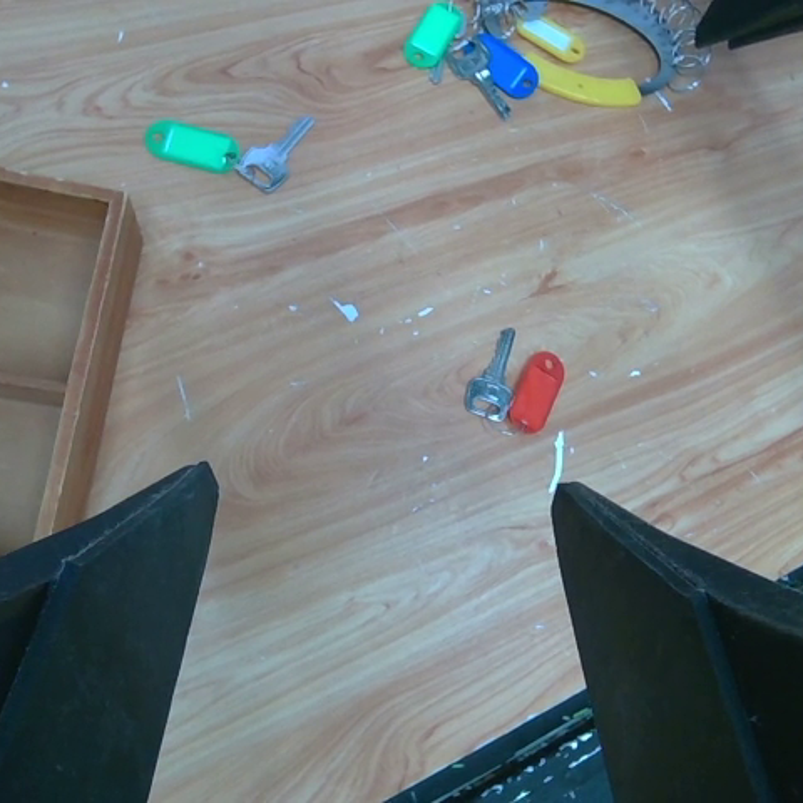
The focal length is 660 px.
<question>Is a rightward sweep from the image centre the one that risks meeting the green key @ (203, 149)?
[A] yes
[B] no</question>
<answer>B</answer>
<question>Someone behind the camera is looking at the red-headed key @ (542, 380). Which way should they turn their head to see the green key @ (203, 149), left or right?
[A] left
[B] right</question>
<answer>A</answer>
<question>A horizontal line sweeps up the photo from the bottom edge. Which of the blue key @ (516, 76) or the red-headed key @ (542, 380) does it touch first?
[A] the blue key
[B] the red-headed key</question>
<answer>B</answer>
<question>Which side of the photo, bottom or top, should a crop start from so that the red-headed key @ (542, 380) disappears before the green key @ (203, 149)?
[A] bottom
[B] top</question>
<answer>A</answer>
